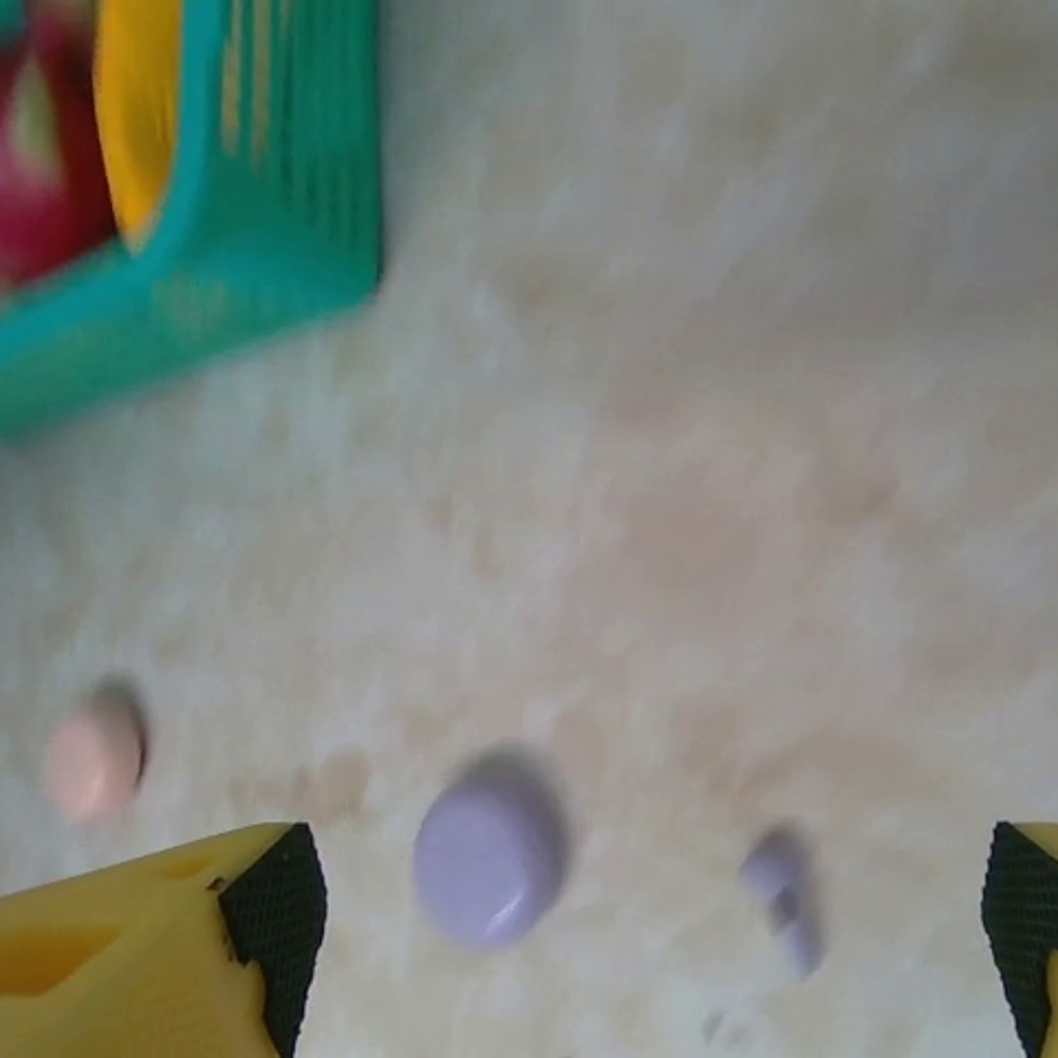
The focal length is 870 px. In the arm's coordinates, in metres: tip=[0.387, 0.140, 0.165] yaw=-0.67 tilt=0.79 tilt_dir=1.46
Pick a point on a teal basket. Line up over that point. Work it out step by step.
Teal basket: at (265, 241)
Where the gripper would land: (929, 774)
Error right in the image: about -0.179 m
Error up in the image: about 0.163 m
Image right, in the arm's axes = (cos(yaw), sin(yaw)) = (cos(-0.67), sin(-0.67)) = (0.784, -0.621)
Image up, in the arm's axes = (-sin(yaw), cos(yaw)) = (0.621, 0.784)
Move = error right * image right + error up * image up = -0.179 * (0.784, -0.621) + 0.163 * (0.621, 0.784) = (-0.039, 0.239) m
New position = tip + move = (0.387, 0.140) + (-0.039, 0.239) = (0.348, 0.379) m
Length of the move = sqrt((-0.039)^2 + 0.239^2) = 0.242 m
Already lined up (within 0.02 m)? 0.242 >= 0.02, so no
